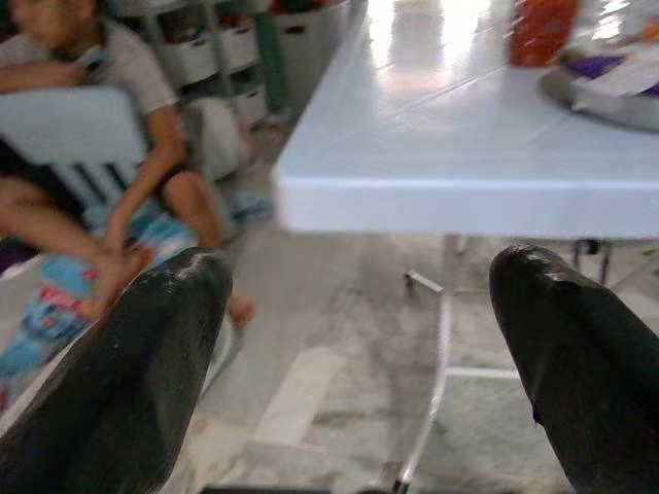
As seen in the photo, which lies farther from the camera: the pale blue folding table at pixel (432, 154) or the spot at pixel (545, 282)?
the pale blue folding table at pixel (432, 154)
From this vantage point, how far off is the spot at pixel (358, 361)? No need to be exact. Say it as you would aloud.
one thousand four millimetres
What distance separates the spot at pixel (613, 440) from the camera? No need to be exact. Say it as you would aloud.
sixty-two millimetres
How far off is the spot at pixel (26, 145) from the pale blue folding table at pixel (432, 154)? No need to be exact. Say it as you would aloud.
one thousand twenty-six millimetres
Does the spot at pixel (414, 450) sit beyond the 400 millimetres mark from the camera? Write 1 for yes and 0 for no.
1
Between the spot at pixel (613, 440) and the spot at pixel (154, 296), what's the distance? No need to be exact. Say it as you would aloud.
seventy-five millimetres
